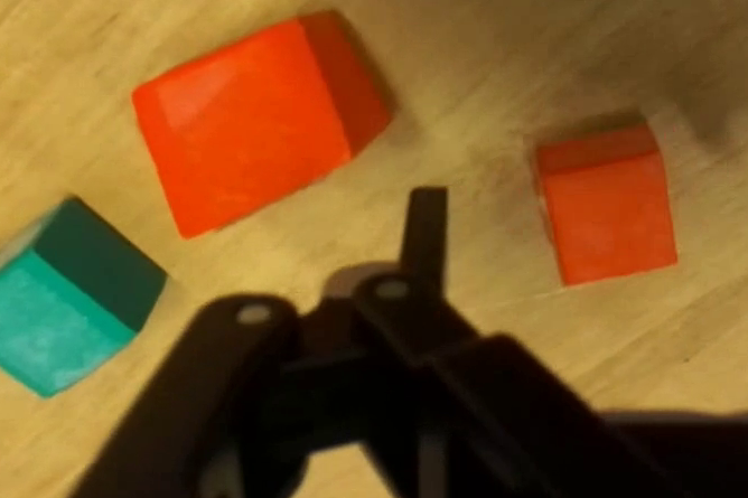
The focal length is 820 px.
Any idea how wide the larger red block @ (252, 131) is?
3.2cm
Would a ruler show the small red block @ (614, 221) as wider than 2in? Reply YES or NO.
NO
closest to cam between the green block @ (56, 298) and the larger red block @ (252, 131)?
the larger red block
